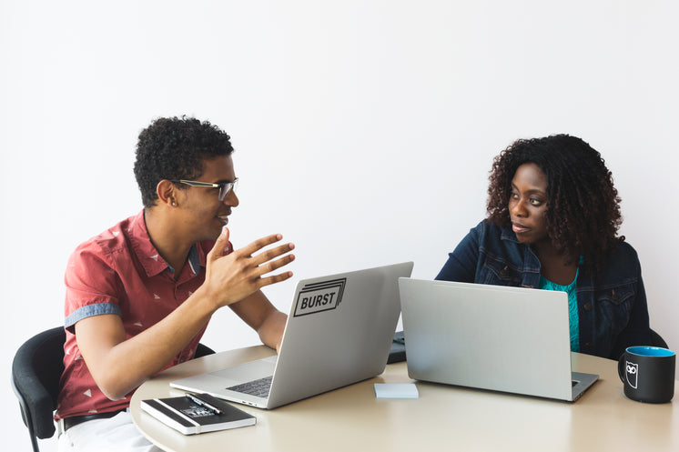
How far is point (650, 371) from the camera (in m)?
1.40
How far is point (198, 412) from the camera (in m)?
1.29
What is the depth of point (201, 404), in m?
1.35
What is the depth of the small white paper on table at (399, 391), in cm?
148.8
